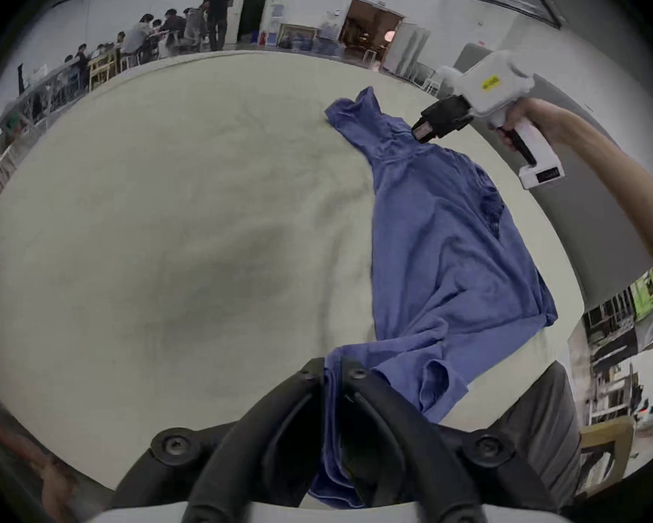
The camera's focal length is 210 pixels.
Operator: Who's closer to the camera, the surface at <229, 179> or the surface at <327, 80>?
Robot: It's the surface at <229, 179>.
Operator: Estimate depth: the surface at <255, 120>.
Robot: Roughly 0.272 m.
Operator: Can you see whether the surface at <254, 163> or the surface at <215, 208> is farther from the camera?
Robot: The surface at <254, 163> is the farther one.
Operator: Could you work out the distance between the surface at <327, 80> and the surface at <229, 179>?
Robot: Just about 0.522 m.
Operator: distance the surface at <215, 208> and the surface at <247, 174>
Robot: Approximately 0.058 m.
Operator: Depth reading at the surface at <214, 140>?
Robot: Looks like 0.227 m.
